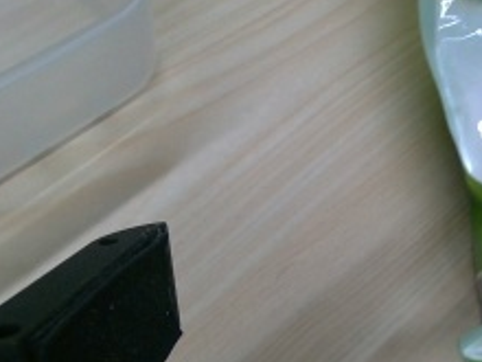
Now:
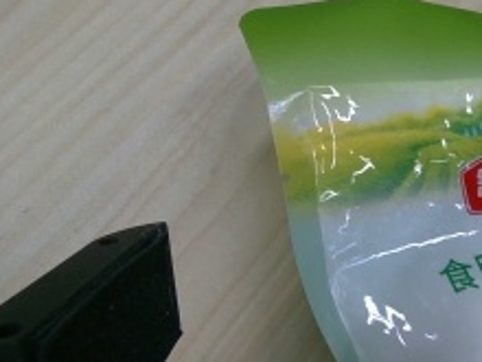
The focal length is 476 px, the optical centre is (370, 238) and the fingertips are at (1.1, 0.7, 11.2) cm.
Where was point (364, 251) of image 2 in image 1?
[462, 31]
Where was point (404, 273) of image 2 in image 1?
out of view
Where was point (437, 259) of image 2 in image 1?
out of view
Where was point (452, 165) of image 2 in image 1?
out of view
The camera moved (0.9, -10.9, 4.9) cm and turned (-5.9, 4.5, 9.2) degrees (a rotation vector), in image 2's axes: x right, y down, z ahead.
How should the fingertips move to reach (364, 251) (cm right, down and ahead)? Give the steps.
In image 1: (462, 31)
Lens distortion: small
With the camera's turn undone = (462, 31) rotated by (5.9, -4.5, -9.2) degrees = (388, -38)
Parallax in y = -38 − 251 = -289 px
Pixels from centre = -38 − 238 = -276 px
Depth = (focal length × move down − pixels from centre × move ahead) ÷ parallax = (476 × (-10.9) − (-276) × 4.9) ÷ (-289) = (-5188.4 − (-1352.4)) ÷ (-289) = -3836 ÷ (-289) = 13.3 cm
Right of the camera = (x − centre x) × depth ÷ focal length = (364 − 370) × 13.3 ÷ 476 = -0.2 cm
Down from the camera = (y − centre y) × depth ÷ focal length = (251 − 238) × 13.3 ÷ 476 = 0.4 cm
From the fingertips = (right, down, depth) − fingertips = (-0.2, 0.4, 13.3) − (1.1, 0.7, 11.2) = (-1.3, -0.3, 2.1) cm
Between the fingers? no
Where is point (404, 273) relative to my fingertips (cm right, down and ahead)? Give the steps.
In image 1: out of view, so can't triangulate
Estimated depth ≈ 13.6 cm
Right of the camera = (x − centre x) × depth ÷ focal length = (404 − 370) × 13.6 ÷ 476 = 1.0 cm
Down from the camera = (y − centre y) × depth ÷ focal length = (273 − 238) × 13.6 ÷ 476 = 1.0 cm
From the fingertips = (right, down, depth) − fingertips = (1.0, 1.0, 13.6) − (1.1, 0.7, 11.2) = (-0.1, 0.3, 2.4) cm
Between the fingers? no
